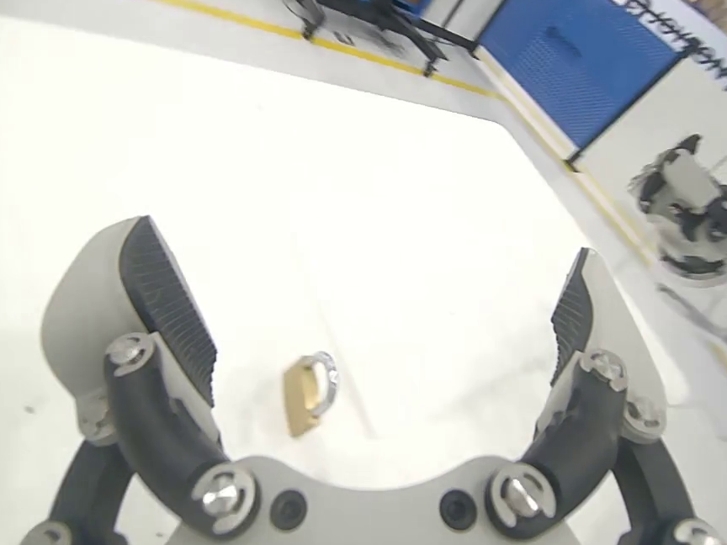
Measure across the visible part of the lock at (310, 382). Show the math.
Physical span ≈ 4.4 cm
Endpoints: (308, 355), (314, 427)
Apparent span = √((314 - 308)² + (427 - 355)²) = 72 px
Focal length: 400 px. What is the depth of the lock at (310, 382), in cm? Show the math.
Distance from the camera = focal length · physical span / apparent span = 400 · 4.4 / 72 = 24.4 cm
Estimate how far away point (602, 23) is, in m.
2.83
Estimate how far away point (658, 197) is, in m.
0.34
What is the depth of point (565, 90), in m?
3.10
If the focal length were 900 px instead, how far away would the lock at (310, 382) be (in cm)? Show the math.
Distance from the camera = focal length · physical span / apparent span = 900 · 4.4 / 72 = 55.0 cm
